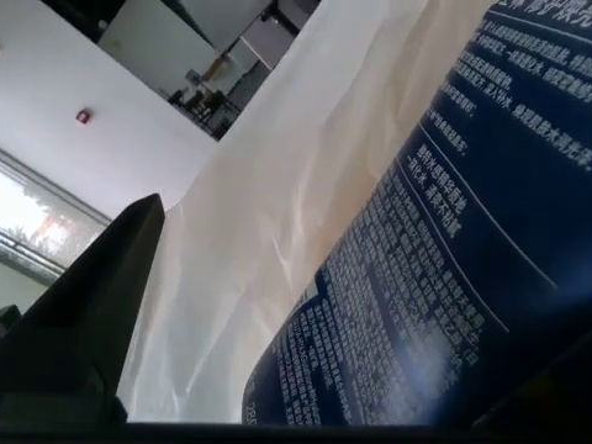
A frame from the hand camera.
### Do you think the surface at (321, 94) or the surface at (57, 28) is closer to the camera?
The surface at (321, 94)

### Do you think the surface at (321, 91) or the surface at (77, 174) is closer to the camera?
The surface at (321, 91)

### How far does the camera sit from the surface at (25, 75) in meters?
~3.32 m

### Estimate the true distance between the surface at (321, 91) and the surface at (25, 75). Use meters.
~4.04 m

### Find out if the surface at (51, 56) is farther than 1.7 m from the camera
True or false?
True

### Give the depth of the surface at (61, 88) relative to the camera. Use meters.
~3.40 m

